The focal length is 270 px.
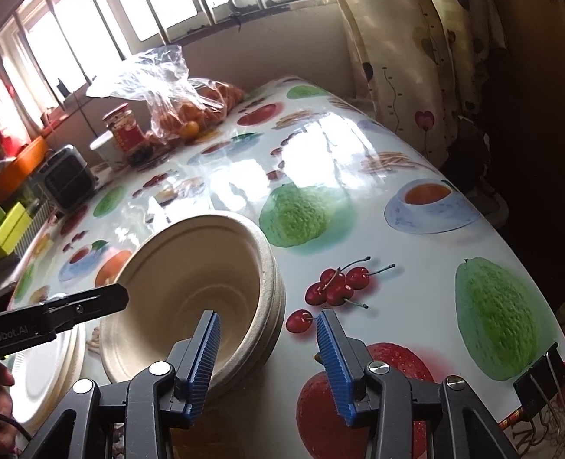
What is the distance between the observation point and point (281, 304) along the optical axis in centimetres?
12.7

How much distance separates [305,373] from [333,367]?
0.075m

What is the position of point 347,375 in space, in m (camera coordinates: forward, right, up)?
(0.073, 0.021, -0.045)

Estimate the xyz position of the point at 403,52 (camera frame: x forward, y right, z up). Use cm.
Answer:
(38.8, 23.2, 33.9)

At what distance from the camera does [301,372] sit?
0.490ft

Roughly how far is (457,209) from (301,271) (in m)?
0.146

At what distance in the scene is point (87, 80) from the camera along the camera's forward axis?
565mm

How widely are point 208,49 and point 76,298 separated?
2.321 feet

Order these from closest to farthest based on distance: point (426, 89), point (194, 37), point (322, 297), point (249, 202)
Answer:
point (322, 297) < point (249, 202) < point (426, 89) < point (194, 37)

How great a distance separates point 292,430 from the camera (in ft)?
0.404

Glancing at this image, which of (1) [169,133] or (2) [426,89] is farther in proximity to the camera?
(1) [169,133]

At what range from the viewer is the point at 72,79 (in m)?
0.554

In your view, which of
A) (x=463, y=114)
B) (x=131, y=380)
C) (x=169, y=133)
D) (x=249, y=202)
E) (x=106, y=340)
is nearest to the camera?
(x=131, y=380)

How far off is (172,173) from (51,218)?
44.4cm

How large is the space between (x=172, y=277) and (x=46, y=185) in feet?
1.609

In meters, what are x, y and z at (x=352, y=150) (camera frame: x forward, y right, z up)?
(0.296, 0.082, 0.093)

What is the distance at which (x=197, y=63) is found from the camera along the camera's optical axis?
60.3 cm

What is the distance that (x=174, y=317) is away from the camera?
174 millimetres

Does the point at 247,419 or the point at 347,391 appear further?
the point at 247,419

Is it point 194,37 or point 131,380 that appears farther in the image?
point 194,37

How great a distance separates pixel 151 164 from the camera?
0.474 meters

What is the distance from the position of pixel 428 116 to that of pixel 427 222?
1.201 ft

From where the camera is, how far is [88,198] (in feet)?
1.598
